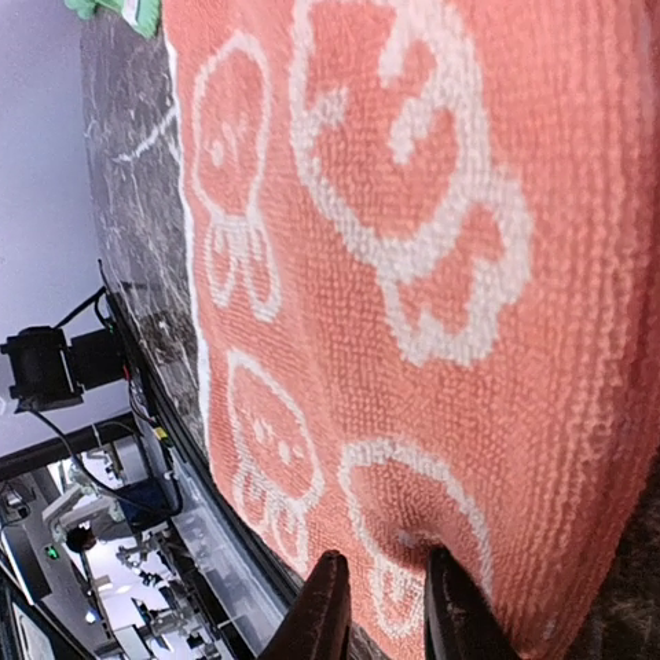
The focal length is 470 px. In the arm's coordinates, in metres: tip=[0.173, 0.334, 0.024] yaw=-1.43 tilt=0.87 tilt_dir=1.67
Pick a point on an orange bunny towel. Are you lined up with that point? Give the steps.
Orange bunny towel: pixel (446, 193)
Where the gripper would land if lowered straight down: (398, 563)
Gap right in the picture ≈ 0.008 m
Gap up in the picture ≈ 0.078 m
Picture right, in the arm's axes = (cos(yaw), sin(yaw)) = (cos(-1.43), sin(-1.43)) = (0.140, -0.990)
Picture up, in the arm's axes = (-sin(yaw), cos(yaw)) = (0.990, 0.140)
Move = gap right × picture right + gap up × picture up = 0.008 × (0.140, -0.990) + 0.078 × (0.990, 0.140) = (0.078, 0.003) m
Goal = tip + move = (0.173, 0.334) + (0.078, 0.003) = (0.251, 0.337) m
Distance to move = √(0.078² + 0.003²) = 0.078 m
Lined up (within 0.02 m)? 0.078 ≥ 0.02, so no
